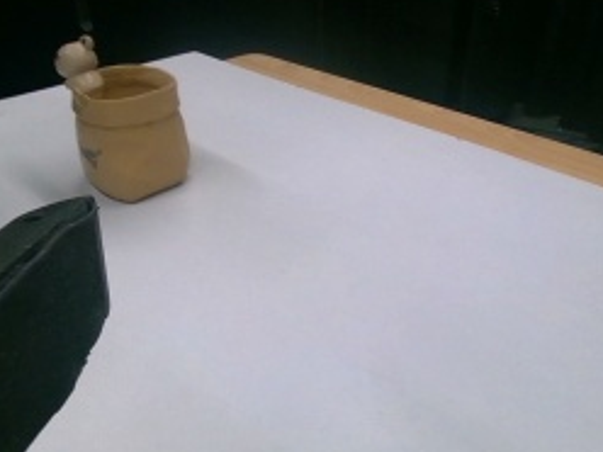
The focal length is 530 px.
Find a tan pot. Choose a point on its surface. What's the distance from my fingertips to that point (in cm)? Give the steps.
Where the fingertips would meet: at (354, 218), depth ≈ 11.2 cm
Tan pot: at (132, 139), depth ≈ 35.0 cm
Ahead = object depth - fingertip depth = 35.0 - 11.2 = 23.8 cm
Right of the fingertips ≈ -12.8 cm
Down from the fingertips ≈ -3.4 cm
Straight-line distance = √(ahead² + right² + down²) = √(23.8² + (-12.8)² + (-3.4)²) = 27.2 cm
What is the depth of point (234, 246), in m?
0.326
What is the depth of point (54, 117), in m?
0.509
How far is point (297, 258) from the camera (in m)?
0.316
